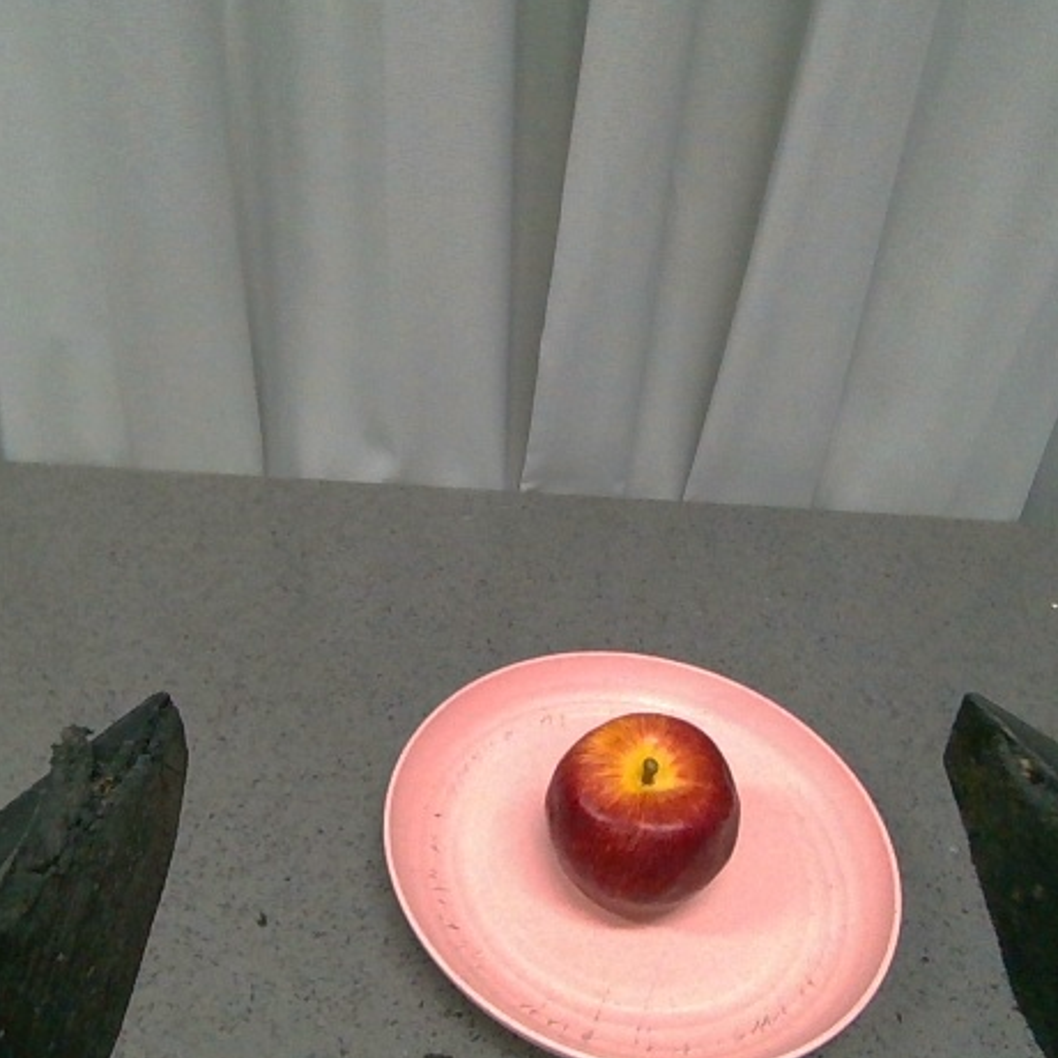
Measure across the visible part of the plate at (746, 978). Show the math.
True size ≈ 22.1 cm
Edge pixels: (399, 765), (887, 969)
Size in the image = √((887 − 399)² + (969 − 765)²) = 529 px
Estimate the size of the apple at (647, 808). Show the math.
True size ≈ 8.1 cm
Edge pixels: (561, 866), (723, 758)
Size in the image = √((723 − 561)² + (866 − 758)²) = 195 px
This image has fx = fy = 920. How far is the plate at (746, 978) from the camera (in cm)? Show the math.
Distance from the camera = focal length × true size / size in the image = 920 × 22.1 / 529 = 38.4 cm
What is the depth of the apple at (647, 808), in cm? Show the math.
Distance from the camera = focal length × true size / size in the image = 920 × 8.1 / 195 = 38.2 cm
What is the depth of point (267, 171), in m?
0.603
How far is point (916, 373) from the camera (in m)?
0.652
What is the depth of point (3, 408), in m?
0.700
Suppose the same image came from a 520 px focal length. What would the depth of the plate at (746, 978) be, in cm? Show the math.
Distance from the camera = focal length × true size / size in the image = 520 × 22.1 / 529 = 21.7 cm
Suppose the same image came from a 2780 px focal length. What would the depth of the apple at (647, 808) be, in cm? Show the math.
Distance from the camera = focal length × true size / size in the image = 2780 × 8.1 / 195 = 115.5 cm
